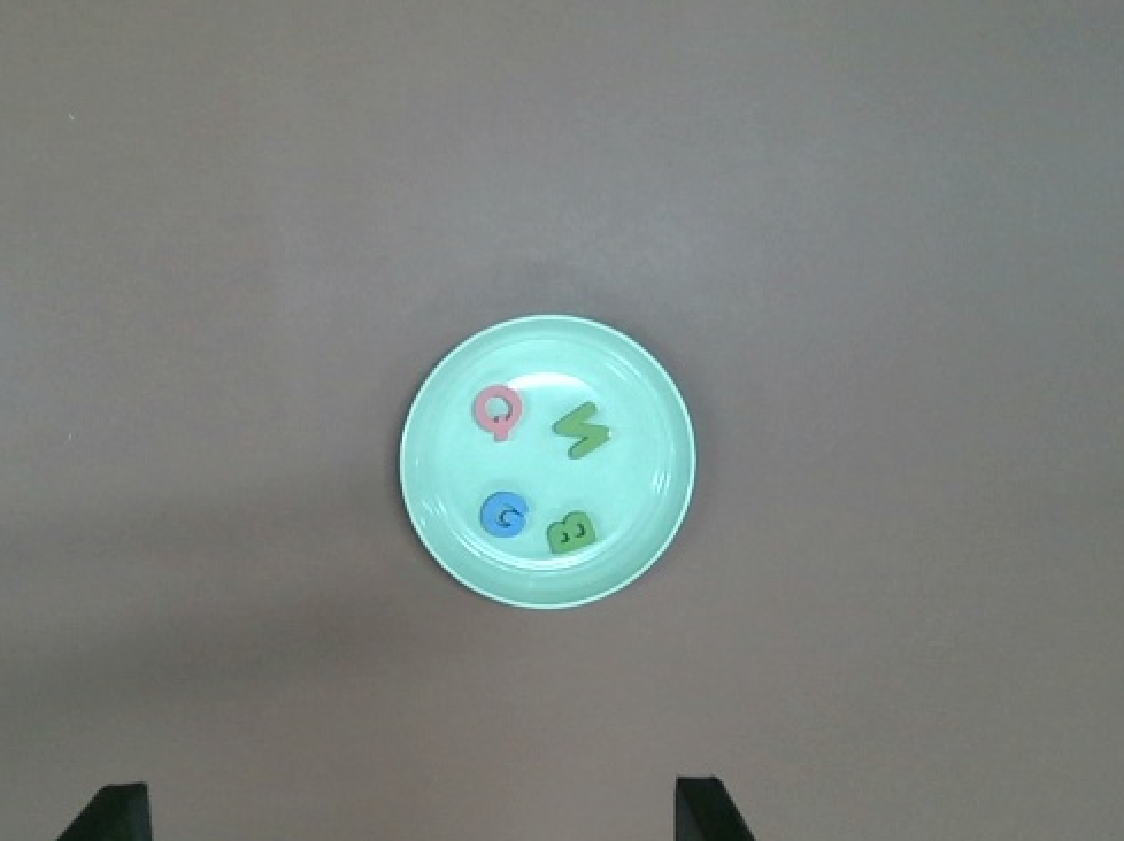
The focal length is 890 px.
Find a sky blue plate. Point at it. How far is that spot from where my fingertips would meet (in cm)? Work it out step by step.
Where the fingertips would meet: at (413, 796), depth ≈ 16.4 cm
Sky blue plate: at (545, 444), depth ≈ 61.2 cm
Forward = object depth - fingertip depth = 61.2 - 16.4 = 44.8 cm
Right of the fingertips ≈ 6.1 cm
Down from the fingertips ≈ -7.9 cm
Straight-line distance = sqrt(forward^2 + right^2 + down^2) = sqrt(44.8^2 + 6.1^2 + (-7.9)^2) = 45.9 cm
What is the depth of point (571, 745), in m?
0.643
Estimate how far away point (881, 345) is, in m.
0.608
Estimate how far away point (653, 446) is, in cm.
60.7
